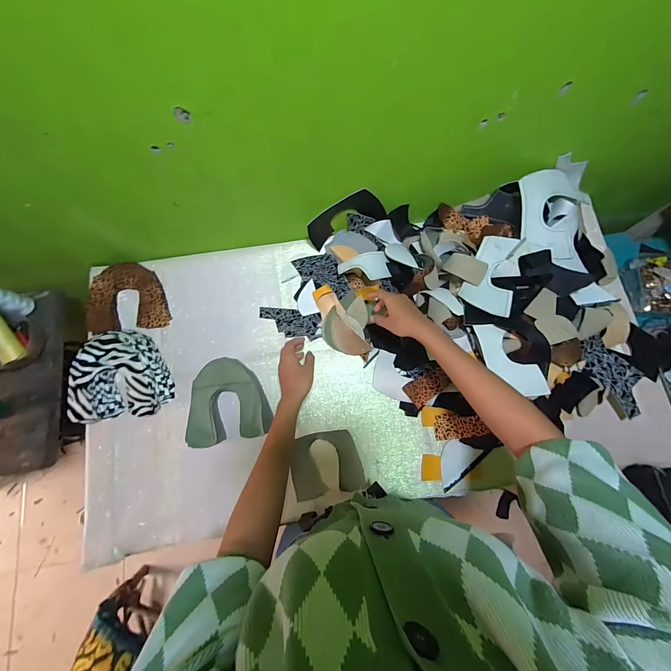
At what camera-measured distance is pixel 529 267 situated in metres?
0.610

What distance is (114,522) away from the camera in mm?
603

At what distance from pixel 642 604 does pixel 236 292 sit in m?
0.728

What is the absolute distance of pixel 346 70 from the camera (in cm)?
53.8

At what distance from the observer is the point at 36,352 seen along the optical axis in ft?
2.215

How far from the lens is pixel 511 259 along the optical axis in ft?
2.051

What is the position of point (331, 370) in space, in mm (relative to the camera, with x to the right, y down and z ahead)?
(-8, 75, 682)

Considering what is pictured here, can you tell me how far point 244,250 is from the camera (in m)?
0.741

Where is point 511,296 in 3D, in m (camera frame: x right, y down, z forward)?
(0.327, -0.073, 0.585)

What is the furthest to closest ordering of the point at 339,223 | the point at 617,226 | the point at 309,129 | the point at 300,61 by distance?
the point at 617,226
the point at 339,223
the point at 309,129
the point at 300,61

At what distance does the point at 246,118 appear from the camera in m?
0.525

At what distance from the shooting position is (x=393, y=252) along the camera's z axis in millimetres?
667

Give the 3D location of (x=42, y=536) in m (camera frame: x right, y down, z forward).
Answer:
(-1.124, 0.771, 1.212)

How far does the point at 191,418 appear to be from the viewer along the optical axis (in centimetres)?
62.4

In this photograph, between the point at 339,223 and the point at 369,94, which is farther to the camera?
the point at 339,223

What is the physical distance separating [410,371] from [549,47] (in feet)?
1.785

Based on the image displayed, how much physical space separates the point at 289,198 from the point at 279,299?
216 mm

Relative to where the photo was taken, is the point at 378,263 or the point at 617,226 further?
the point at 617,226

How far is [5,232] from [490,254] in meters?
1.043

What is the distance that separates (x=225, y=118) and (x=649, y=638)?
0.707 meters

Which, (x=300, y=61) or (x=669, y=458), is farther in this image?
(x=669, y=458)

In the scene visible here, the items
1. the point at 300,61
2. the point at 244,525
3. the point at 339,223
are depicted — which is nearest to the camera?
the point at 244,525

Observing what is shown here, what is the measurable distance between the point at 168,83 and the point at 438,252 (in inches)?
21.34
